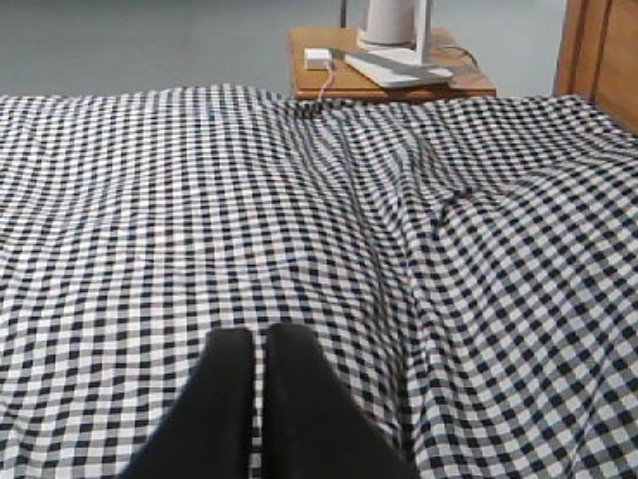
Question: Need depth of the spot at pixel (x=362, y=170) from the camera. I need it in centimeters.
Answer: Approx. 123 centimeters

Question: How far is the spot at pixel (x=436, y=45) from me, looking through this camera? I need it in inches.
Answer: Approx. 76 inches

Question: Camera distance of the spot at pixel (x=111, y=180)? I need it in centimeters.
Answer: Approx. 111 centimeters

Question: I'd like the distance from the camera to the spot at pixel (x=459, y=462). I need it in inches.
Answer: Approx. 29 inches

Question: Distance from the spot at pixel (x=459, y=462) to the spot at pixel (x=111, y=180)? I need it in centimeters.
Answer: Approx. 59 centimeters

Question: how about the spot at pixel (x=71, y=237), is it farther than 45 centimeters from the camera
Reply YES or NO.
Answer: YES

